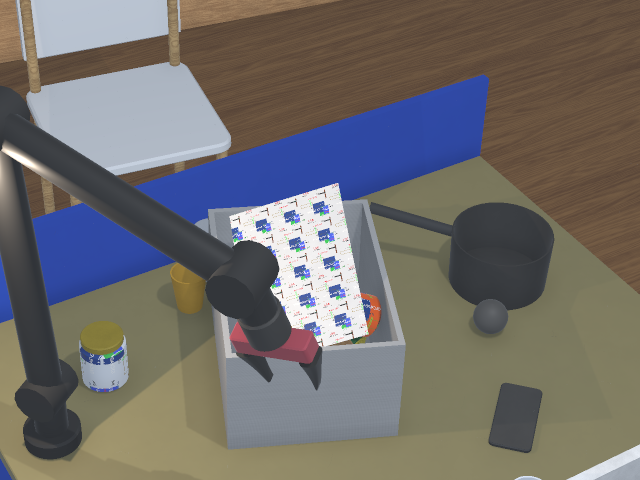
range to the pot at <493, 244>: 2.9 m
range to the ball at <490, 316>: 2.6 m
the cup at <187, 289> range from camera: 2.7 m
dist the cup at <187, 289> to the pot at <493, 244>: 0.7 m
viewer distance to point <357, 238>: 2.7 m
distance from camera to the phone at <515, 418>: 2.5 m
